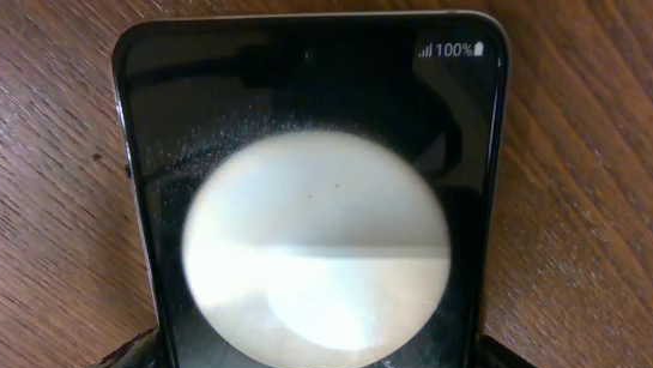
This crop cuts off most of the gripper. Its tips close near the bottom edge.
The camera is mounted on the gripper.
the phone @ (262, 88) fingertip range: 63 millimetres
